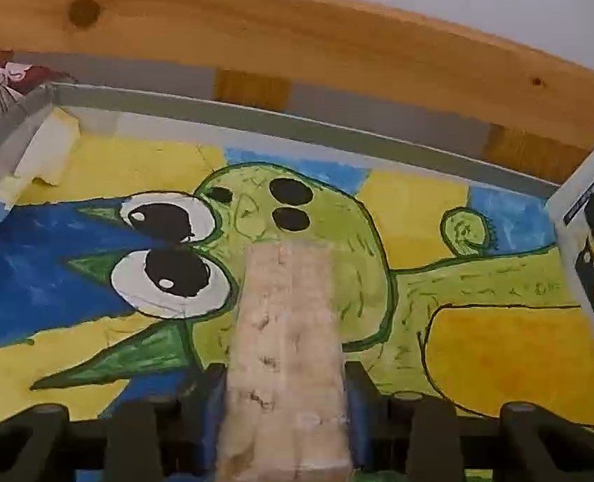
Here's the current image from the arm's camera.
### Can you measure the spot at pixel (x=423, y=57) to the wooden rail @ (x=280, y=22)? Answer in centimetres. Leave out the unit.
8.9

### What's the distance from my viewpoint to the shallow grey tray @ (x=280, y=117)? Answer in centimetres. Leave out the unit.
31.0

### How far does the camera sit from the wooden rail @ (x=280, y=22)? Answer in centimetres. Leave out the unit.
28.6

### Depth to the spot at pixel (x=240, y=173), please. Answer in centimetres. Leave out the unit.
30.4

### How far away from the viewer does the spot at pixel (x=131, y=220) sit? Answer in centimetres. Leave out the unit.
26.1

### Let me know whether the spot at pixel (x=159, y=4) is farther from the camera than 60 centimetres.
no

